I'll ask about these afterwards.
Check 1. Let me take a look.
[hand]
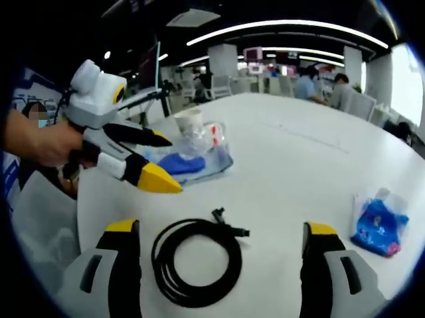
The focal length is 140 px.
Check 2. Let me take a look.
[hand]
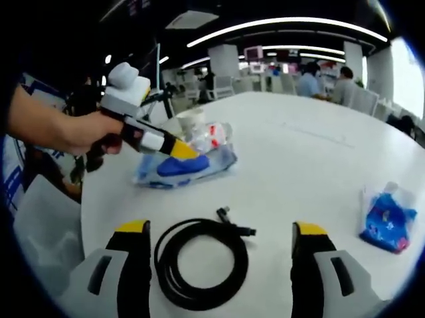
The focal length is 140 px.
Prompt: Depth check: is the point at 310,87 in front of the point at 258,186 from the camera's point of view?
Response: nope

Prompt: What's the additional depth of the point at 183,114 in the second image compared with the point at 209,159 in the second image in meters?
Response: 0.08 m

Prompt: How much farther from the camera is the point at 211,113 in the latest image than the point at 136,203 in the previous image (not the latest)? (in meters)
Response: 0.37 m

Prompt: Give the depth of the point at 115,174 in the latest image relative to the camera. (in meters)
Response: 0.30 m

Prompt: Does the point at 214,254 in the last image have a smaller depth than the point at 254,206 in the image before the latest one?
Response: yep

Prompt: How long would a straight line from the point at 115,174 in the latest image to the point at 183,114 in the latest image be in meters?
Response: 0.25 m

